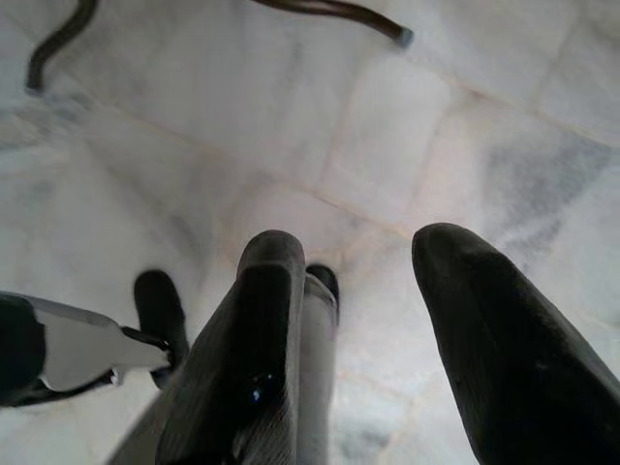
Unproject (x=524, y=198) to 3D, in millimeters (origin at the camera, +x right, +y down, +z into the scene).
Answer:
(337, -50, 619)

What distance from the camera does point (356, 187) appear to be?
24.80 inches

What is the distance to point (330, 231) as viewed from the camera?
0.63 metres

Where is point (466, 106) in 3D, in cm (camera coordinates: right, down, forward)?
(24.8, -19.7, 62.4)

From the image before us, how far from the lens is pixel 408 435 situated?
0.61 meters

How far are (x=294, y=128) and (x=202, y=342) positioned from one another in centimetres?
59.7

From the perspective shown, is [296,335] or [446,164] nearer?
[296,335]

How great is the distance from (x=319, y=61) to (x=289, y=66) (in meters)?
0.05

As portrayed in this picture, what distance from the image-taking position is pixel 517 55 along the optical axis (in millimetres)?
622

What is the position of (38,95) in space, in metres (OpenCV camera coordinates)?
(-0.465, -0.228, 0.664)

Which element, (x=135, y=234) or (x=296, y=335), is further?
(x=135, y=234)

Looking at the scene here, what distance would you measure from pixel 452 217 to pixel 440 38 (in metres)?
0.29

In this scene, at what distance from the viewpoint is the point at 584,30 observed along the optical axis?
24.65 inches

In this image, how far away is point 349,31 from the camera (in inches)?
25.11

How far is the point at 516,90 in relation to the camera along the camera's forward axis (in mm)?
620

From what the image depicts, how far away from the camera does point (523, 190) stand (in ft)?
2.03

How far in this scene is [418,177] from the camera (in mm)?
626

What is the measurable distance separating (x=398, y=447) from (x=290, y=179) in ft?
1.51

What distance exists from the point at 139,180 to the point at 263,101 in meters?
0.24

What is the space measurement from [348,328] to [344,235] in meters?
0.15
